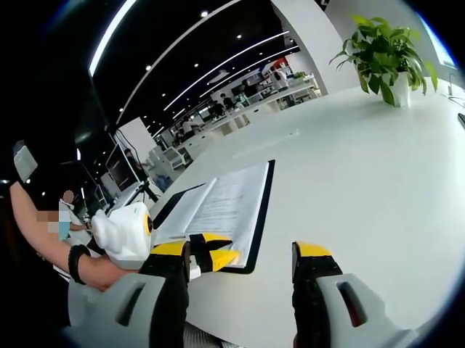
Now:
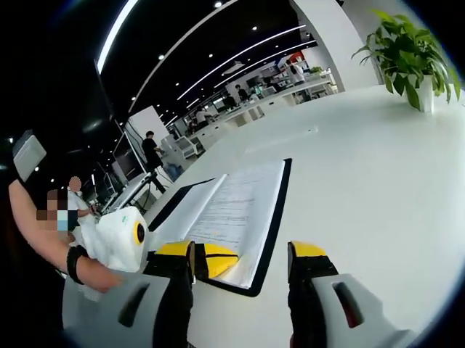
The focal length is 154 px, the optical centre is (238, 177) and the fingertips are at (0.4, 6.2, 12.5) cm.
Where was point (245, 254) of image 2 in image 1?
[238, 240]
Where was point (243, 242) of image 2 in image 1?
[235, 231]
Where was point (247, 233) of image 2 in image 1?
[238, 224]
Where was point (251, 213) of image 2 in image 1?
[241, 207]
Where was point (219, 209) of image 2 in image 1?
[213, 207]
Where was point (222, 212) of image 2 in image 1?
[215, 209]
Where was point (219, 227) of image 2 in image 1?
[214, 221]
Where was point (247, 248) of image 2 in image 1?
[239, 235]
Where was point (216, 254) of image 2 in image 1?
[214, 241]
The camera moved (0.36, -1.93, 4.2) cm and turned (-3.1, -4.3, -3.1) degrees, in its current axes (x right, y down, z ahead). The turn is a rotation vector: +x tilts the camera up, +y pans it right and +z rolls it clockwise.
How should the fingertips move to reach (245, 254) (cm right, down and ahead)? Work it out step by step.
Match in image 1: (238, 240)
Lens distortion: too large to triangulate
Depth: about 19.7 cm
Right of the camera: about 0.9 cm
Down from the camera: about 10.9 cm
From the fingertips = (right, down, depth) - fingertips = (0.9, 10.9, 19.7) - (0.4, 6.2, 12.5) = (0.5, 4.7, 7.2) cm
Between the fingers? no
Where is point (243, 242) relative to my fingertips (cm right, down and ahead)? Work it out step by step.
Match in image 1: (235, 231)
Lens distortion: too large to triangulate
Depth: about 21.8 cm
Right of the camera: about 0.7 cm
Down from the camera: about 9.8 cm
From the fingertips = (right, down, depth) - fingertips = (0.7, 9.8, 21.8) - (0.4, 6.2, 12.5) = (0.3, 3.6, 9.3) cm
Between the fingers? no
